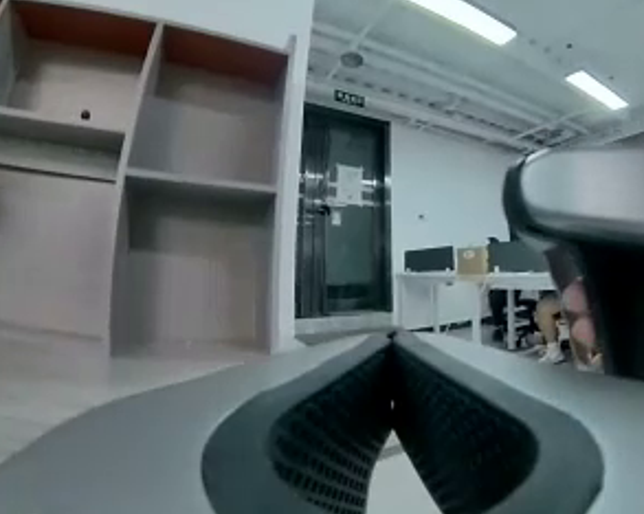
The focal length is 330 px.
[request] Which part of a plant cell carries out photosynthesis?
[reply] The chloroplast
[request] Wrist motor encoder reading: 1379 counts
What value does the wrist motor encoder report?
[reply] 1379 counts
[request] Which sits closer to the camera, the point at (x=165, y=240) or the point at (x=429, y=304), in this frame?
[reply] point at (x=165, y=240)
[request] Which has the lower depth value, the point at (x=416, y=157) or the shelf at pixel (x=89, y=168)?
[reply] shelf at pixel (x=89, y=168)
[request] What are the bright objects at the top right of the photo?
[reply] They are ceiling lights.
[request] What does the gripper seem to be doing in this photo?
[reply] Waiting with nothing visibly held
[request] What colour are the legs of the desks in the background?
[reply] The desk legs are white.
